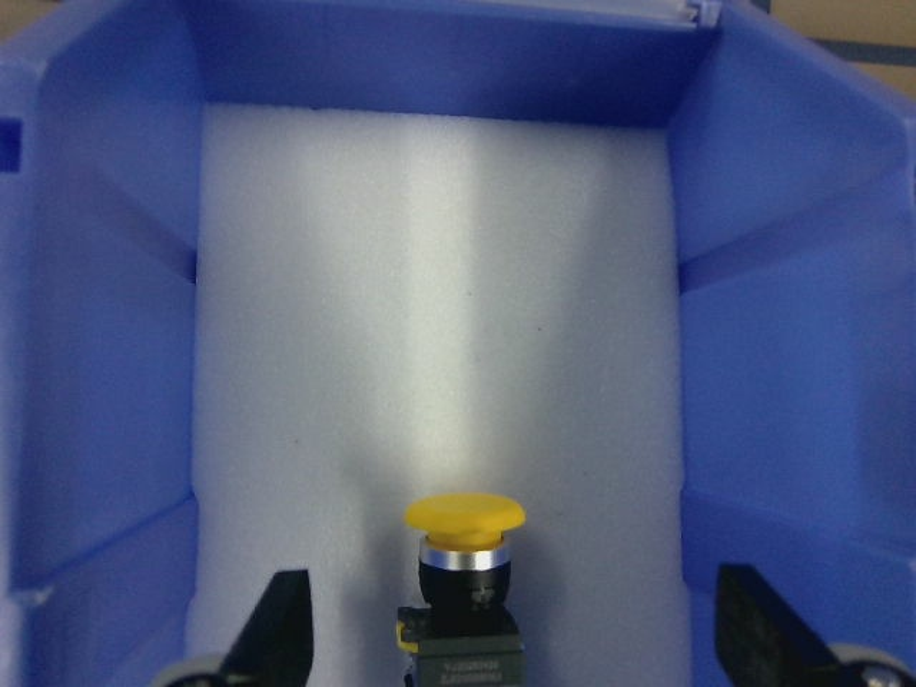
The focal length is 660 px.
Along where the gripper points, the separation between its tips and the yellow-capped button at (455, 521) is 4.8cm.
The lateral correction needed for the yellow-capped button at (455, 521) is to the left.
